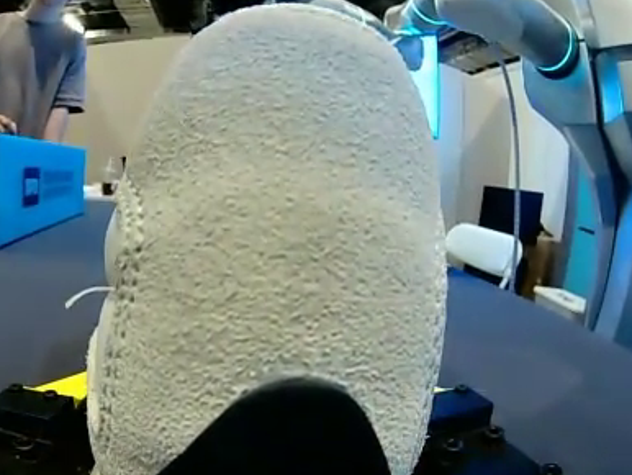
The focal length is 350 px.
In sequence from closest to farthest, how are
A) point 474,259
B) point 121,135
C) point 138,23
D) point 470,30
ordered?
point 470,30
point 474,259
point 121,135
point 138,23

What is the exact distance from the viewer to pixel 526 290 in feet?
7.239

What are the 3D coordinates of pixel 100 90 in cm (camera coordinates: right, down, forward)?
(-154.1, -111.9, 203.9)

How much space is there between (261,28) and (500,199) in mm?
2761

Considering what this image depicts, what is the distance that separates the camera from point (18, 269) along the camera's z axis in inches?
9.41

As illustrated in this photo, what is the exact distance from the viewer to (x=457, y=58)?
12.278 feet

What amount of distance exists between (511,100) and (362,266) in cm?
59.7

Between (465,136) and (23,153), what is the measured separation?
2753 mm

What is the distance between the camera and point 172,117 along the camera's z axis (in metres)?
0.055

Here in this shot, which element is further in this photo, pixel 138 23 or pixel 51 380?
pixel 138 23

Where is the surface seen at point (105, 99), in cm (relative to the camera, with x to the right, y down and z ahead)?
(-149.5, -104.5, 205.5)

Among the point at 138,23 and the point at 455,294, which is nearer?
the point at 455,294

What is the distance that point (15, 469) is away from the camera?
35mm

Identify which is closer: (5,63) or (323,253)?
(323,253)

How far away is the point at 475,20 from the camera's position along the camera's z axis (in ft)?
1.323

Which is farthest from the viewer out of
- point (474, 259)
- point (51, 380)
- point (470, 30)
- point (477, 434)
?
point (474, 259)

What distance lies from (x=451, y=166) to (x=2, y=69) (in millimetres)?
2669

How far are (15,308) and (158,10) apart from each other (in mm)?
5551

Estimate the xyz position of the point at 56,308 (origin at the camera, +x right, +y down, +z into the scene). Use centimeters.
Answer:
(-18.0, 5.2, 19.0)

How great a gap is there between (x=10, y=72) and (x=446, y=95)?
8.628 ft

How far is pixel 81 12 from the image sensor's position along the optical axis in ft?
12.240

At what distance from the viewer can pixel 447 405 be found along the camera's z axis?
3.14 inches

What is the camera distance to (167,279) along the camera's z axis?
5.1 cm
